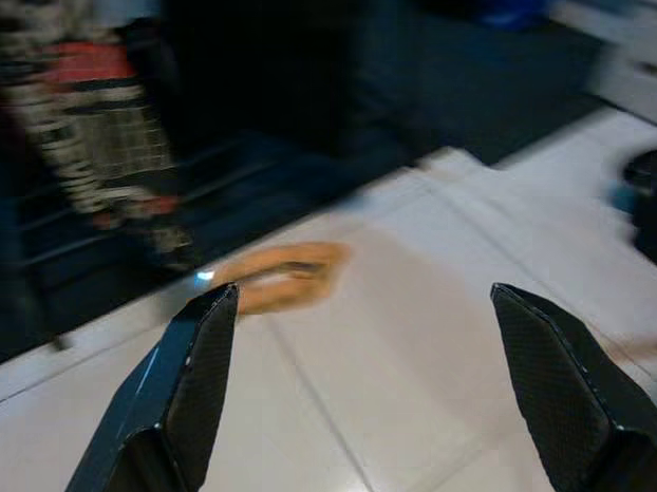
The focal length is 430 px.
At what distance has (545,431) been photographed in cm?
8.7

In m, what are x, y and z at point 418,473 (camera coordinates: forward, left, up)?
(0.756, -0.160, -0.402)

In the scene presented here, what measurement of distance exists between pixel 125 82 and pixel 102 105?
0.043 meters

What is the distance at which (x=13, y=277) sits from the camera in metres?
0.823

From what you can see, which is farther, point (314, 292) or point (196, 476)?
point (314, 292)

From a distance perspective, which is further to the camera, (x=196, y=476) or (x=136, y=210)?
(x=136, y=210)

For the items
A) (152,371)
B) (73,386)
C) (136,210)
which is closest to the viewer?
(152,371)

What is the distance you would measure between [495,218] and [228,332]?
1.130 meters

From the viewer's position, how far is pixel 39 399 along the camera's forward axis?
0.833 meters

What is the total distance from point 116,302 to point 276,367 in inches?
15.48

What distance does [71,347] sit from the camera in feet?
2.927

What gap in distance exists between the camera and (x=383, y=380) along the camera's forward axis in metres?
0.856

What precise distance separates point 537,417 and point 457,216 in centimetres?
109.1

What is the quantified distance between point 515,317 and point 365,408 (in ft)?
2.562

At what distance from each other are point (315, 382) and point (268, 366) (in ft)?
0.329

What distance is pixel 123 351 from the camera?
888 millimetres

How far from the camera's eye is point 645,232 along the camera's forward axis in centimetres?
99.7

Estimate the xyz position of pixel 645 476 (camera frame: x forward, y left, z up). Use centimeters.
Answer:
(6.9, -5.1, -3.7)

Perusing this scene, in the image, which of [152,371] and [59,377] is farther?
[59,377]

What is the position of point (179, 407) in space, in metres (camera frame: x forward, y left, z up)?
(0.072, 0.025, -0.027)

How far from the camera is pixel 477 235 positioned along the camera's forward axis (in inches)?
42.82

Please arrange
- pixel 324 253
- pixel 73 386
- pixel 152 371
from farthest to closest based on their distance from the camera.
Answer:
pixel 324 253 → pixel 73 386 → pixel 152 371

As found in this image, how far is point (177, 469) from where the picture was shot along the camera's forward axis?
7.2 centimetres
